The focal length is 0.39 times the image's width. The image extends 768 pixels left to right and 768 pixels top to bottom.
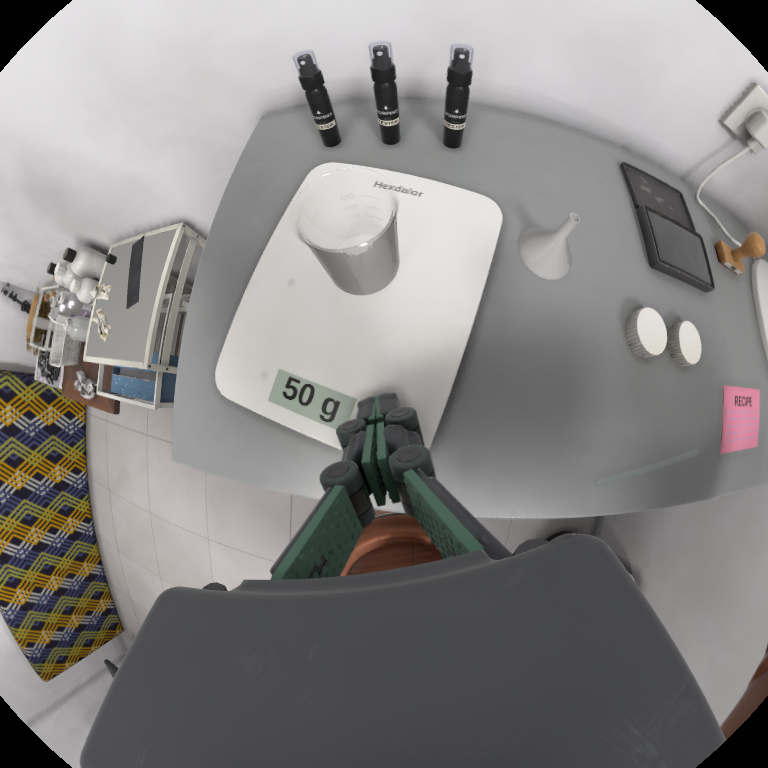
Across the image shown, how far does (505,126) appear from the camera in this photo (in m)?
0.216

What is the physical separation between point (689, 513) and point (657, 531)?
14.2 centimetres

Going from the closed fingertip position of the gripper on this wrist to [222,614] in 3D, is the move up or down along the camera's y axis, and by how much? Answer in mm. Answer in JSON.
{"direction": "down", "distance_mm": 17}

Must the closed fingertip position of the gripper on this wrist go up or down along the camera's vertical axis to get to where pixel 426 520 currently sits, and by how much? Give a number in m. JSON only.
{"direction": "down", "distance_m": 0.021}

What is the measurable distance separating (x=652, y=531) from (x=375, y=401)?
39.90 inches

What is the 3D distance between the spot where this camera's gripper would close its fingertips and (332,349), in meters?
0.064

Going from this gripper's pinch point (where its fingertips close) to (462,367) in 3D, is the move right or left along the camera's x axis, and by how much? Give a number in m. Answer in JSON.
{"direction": "right", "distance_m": 0.057}

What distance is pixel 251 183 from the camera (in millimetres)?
236

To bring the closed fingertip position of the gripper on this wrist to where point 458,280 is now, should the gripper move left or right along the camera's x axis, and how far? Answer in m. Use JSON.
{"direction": "right", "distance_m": 0.052}

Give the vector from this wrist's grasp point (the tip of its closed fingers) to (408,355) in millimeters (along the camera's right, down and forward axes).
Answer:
(17, -42, 23)

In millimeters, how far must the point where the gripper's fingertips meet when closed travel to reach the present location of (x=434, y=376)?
49

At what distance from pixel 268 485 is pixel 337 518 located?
0.147m

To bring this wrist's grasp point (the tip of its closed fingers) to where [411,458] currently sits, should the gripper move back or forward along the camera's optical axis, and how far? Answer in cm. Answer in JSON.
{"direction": "back", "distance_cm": 6.5}

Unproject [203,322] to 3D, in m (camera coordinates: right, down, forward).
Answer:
(-0.161, -0.055, 0.228)

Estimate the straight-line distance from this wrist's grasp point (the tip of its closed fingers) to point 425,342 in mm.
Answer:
62

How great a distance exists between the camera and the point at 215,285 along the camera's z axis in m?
0.230

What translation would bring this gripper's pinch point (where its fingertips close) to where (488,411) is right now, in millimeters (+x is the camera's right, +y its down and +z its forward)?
(75, -4, 33)

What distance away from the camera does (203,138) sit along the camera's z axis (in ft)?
0.883

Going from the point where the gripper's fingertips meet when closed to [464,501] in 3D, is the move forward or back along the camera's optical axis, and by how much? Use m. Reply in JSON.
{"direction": "forward", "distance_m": 0.031}

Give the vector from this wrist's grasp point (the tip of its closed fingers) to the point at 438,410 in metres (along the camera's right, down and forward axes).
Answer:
(0.036, -0.007, 0.019)
